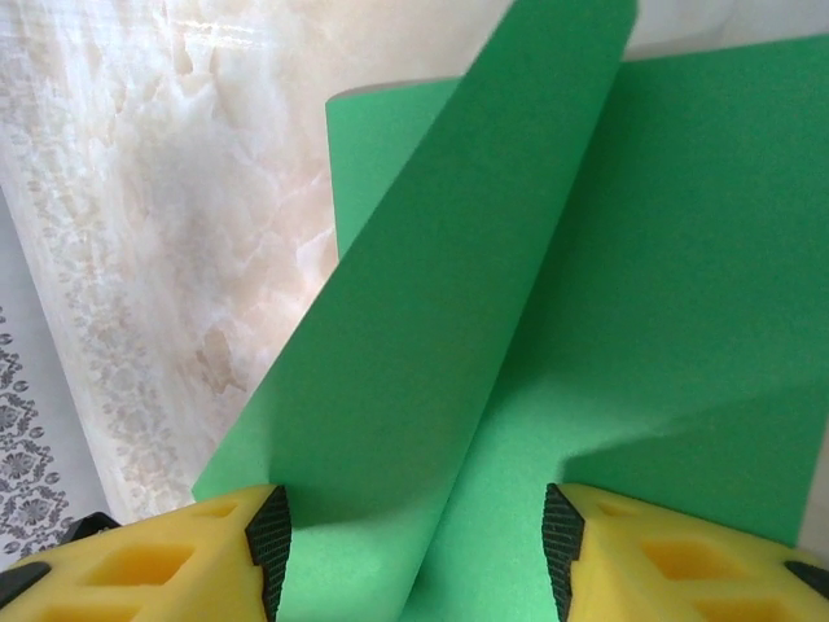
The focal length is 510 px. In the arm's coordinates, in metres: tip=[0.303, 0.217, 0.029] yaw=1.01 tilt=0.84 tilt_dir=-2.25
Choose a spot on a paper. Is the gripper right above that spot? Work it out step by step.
Paper: at (648, 259)
Spot straight below the gripper: (435, 497)
Gap right in the image ~ 0.026 m
Gap up in the image ~ 0.048 m
Image right, in the arm's axes = (cos(yaw), sin(yaw)) = (cos(1.01), sin(1.01)) = (0.532, 0.847)
Image up, in the arm's axes = (-sin(yaw), cos(yaw)) = (-0.847, 0.532)
Move = gap right * image right + gap up * image up = 0.026 * (0.532, 0.847) + 0.048 * (-0.847, 0.532) = (-0.027, 0.048) m
Goal = tip + move = (0.303, 0.217) + (-0.027, 0.048) = (0.276, 0.265) m
Length of the move = sqrt((-0.027)**2 + 0.048**2) = 0.055 m
Lined up (within 0.02 m)? 0.055 >= 0.02, so no
